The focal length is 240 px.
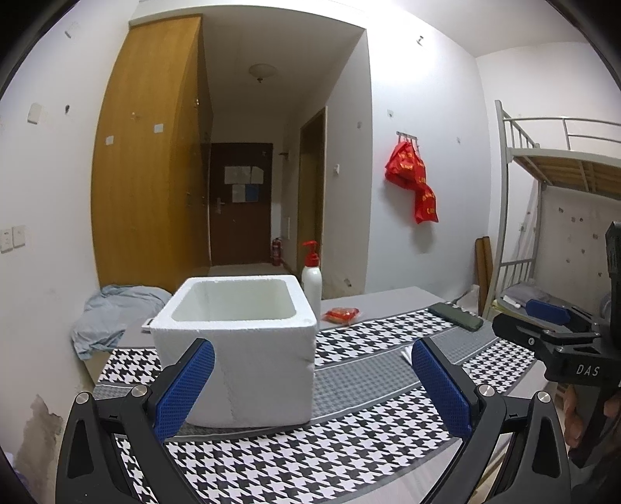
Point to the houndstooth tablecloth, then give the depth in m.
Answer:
(311, 465), 0.210 m

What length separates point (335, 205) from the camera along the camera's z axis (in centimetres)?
200.9

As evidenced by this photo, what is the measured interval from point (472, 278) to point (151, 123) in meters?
3.06

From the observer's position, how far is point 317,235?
8.677 feet

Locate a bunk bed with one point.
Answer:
(543, 194)

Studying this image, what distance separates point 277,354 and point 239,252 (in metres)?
3.88

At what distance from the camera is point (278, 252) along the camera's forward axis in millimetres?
3932

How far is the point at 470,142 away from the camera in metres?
1.68

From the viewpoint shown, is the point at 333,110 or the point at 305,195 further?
the point at 305,195

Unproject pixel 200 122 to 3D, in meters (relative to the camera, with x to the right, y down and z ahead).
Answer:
(-1.198, -1.574, 1.988)

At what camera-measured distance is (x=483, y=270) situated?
201.2cm

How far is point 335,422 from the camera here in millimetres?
280

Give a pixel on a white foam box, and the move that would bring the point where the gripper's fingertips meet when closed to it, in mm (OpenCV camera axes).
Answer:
(237, 361), offset (-77, 60, 96)

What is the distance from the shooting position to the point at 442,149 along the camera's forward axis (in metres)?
1.59

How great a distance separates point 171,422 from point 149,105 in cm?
168.3

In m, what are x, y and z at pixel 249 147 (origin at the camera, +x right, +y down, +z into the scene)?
(-1.039, -2.021, 3.475)

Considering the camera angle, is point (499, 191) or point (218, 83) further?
point (218, 83)

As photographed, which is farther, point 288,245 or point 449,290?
point 288,245

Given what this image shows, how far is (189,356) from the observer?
8.7cm

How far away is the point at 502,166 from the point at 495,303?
91.3cm
